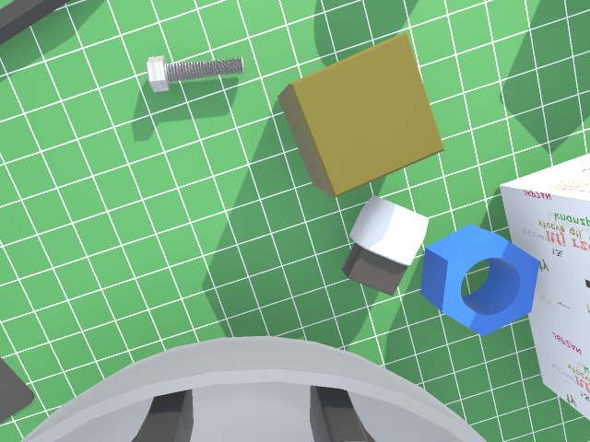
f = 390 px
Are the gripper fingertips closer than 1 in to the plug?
No.

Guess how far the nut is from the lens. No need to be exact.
6 in.

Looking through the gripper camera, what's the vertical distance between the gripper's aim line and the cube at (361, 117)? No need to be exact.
Up: 3 in.

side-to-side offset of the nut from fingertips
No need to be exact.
Right: 4 in.

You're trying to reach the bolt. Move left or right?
Left.

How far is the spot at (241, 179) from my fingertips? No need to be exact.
3 in.

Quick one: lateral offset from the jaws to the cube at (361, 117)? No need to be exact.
Right: 1 in.

